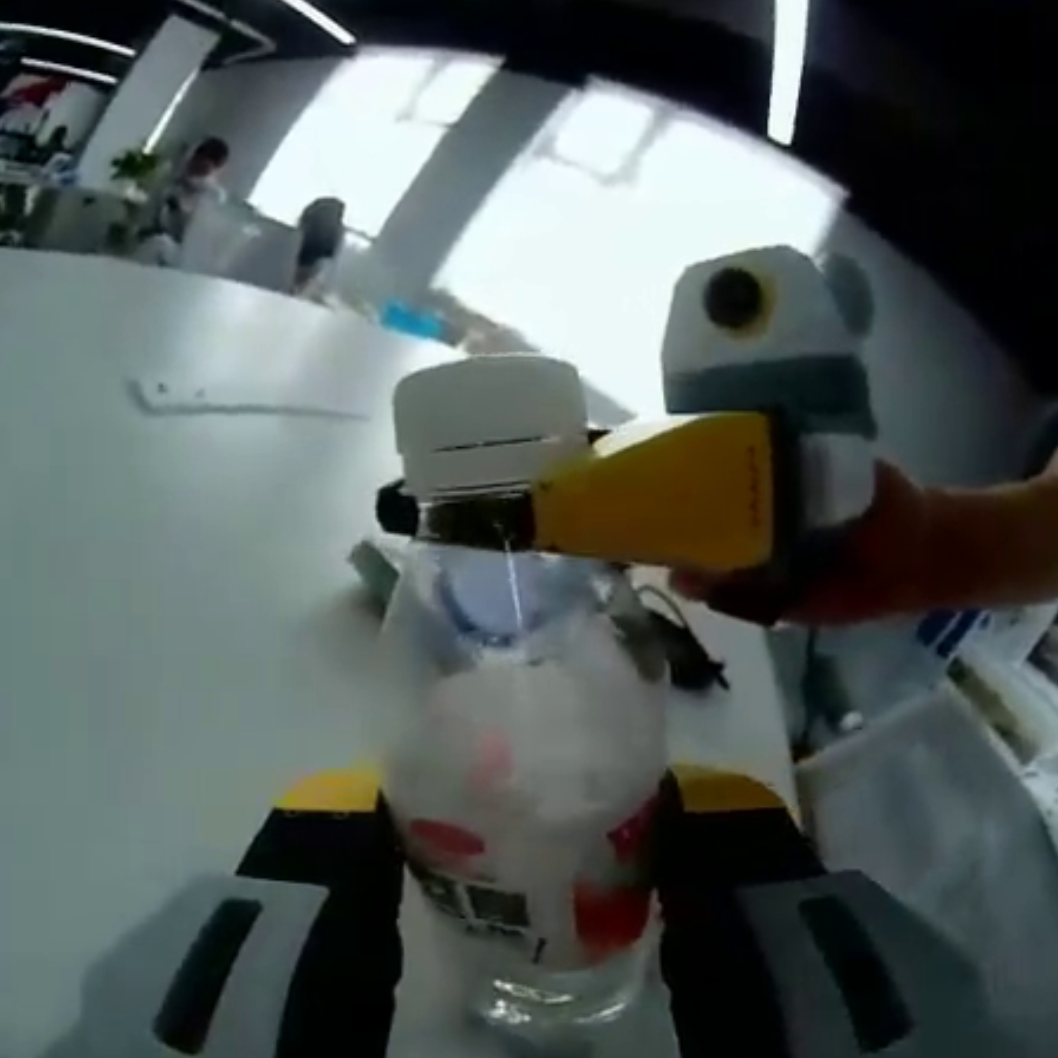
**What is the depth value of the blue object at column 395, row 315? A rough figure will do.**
1750 millimetres or so.

